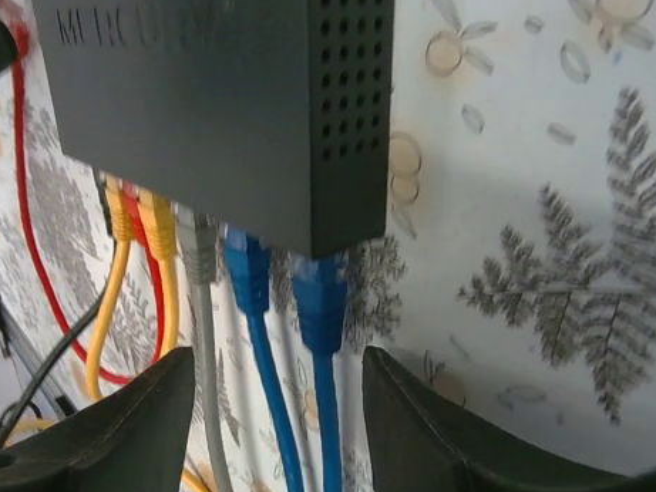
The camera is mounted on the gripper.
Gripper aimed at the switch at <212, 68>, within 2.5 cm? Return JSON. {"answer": false}
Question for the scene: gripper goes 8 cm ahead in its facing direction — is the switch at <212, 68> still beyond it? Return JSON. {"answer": false}
